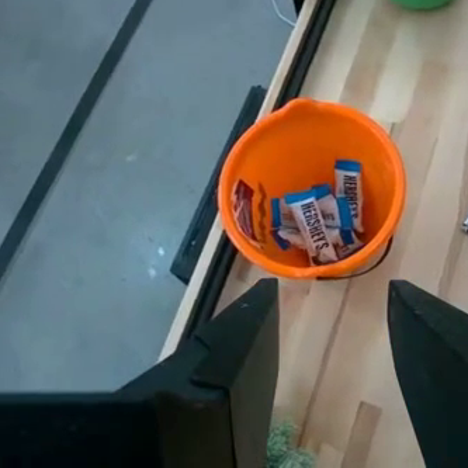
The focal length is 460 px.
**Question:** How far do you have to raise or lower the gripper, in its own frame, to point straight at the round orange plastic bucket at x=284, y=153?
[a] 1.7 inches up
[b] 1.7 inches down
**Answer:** b

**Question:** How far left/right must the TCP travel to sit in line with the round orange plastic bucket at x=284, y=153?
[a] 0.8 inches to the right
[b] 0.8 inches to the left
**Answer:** b

